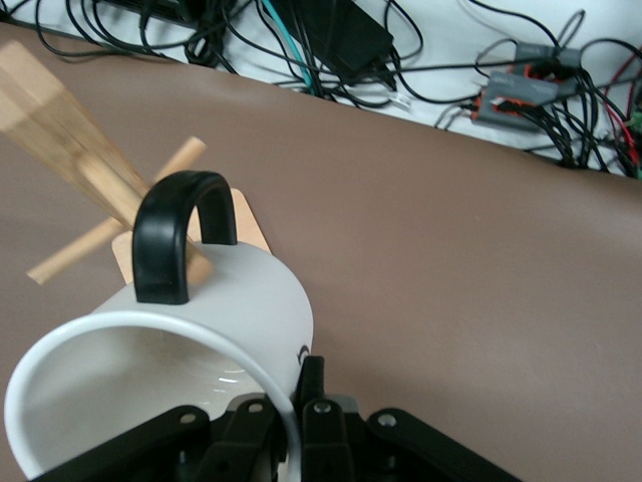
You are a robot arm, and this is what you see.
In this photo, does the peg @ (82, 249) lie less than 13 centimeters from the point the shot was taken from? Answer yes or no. no
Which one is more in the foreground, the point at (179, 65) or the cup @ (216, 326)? The cup @ (216, 326) sits closer.
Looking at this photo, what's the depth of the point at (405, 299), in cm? About 46.7 centimeters.
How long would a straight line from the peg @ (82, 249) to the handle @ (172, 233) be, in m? Around 0.154 meters, point to point.
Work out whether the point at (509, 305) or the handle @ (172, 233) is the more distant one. The point at (509, 305) is farther.
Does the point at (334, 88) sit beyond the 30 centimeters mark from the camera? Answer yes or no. yes
